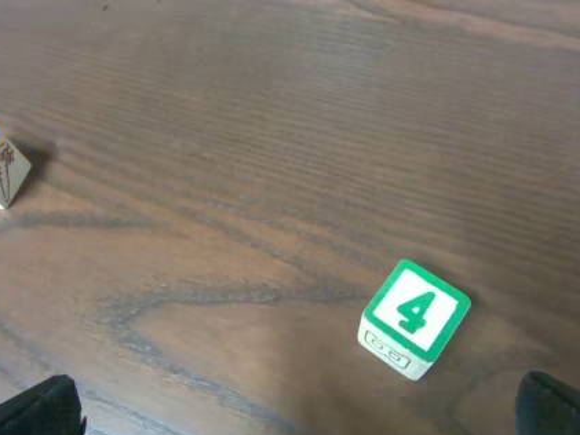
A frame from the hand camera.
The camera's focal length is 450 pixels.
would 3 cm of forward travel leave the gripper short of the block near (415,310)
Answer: Yes
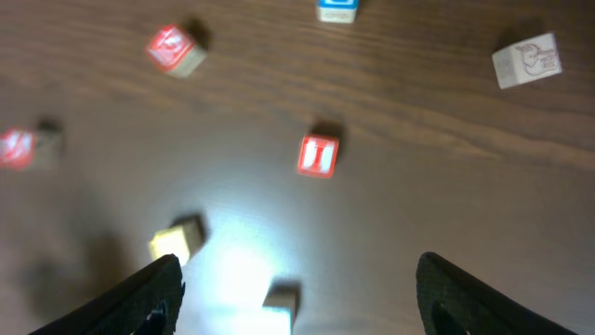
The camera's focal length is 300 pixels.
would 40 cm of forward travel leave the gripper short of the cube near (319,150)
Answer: No
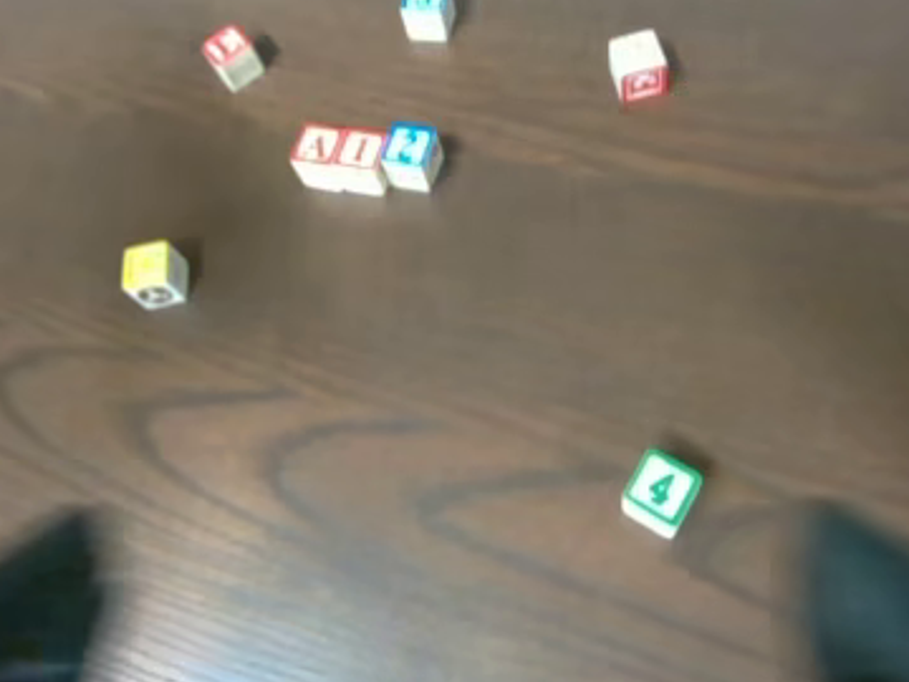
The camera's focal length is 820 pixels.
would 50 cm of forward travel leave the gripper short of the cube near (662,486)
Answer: No
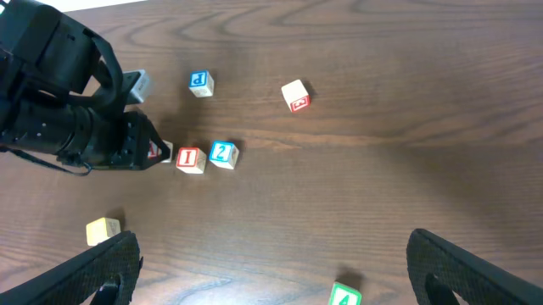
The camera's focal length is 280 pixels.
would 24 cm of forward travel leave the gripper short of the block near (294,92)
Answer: Yes
